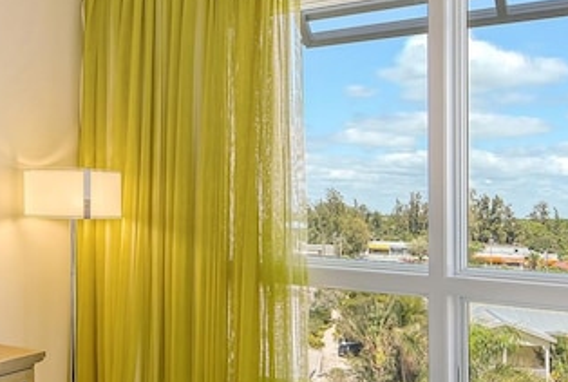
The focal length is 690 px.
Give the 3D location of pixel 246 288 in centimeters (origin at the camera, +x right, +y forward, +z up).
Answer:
(-17, 301, -43)

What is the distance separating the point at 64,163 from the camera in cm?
347

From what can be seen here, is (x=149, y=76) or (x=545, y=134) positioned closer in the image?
(x=545, y=134)

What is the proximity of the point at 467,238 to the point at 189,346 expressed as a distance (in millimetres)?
1323

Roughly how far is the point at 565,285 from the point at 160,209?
174cm

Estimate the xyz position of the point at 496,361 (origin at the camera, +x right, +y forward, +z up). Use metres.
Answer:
(0.83, 2.84, -0.67)

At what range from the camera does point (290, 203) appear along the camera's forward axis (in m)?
3.00

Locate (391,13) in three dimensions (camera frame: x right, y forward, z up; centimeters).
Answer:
(46, 312, 78)

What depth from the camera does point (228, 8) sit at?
3.15 m

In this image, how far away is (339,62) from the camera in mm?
3195

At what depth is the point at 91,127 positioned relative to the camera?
3.50m

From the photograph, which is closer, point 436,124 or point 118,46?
point 436,124

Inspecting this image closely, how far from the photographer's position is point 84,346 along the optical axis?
3415 millimetres

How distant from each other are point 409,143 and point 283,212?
24.1 inches

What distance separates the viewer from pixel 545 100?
9.18ft

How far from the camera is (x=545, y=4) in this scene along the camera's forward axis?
9.27 ft

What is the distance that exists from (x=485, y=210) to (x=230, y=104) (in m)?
1.17

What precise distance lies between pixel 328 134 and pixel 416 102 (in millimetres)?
422

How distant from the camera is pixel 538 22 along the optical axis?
2.83 metres

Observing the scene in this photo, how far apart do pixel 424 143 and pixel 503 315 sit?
76 cm
